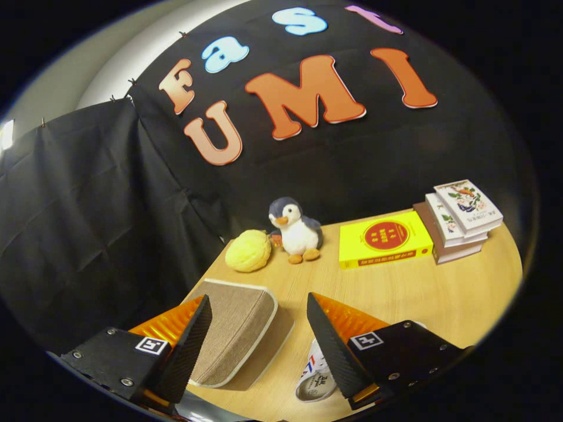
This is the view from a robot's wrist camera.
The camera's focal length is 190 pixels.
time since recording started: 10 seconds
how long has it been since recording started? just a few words 10 seconds
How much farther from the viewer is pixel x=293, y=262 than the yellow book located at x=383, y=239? 10.5 cm
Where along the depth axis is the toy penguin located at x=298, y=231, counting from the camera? 56.5 cm
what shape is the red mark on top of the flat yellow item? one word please circle
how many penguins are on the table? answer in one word one
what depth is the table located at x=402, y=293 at 33.0 cm
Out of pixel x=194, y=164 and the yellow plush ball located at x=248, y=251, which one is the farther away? pixel x=194, y=164
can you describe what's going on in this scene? a gripper with two orange and black fingers is reaching over a light wooden table. on the table are a plush toy, a fluffy yellow thing, a yellow box, some stacked books and a brown fabric-covered item. behind it hangs a black curtain with big colorful letters on it.
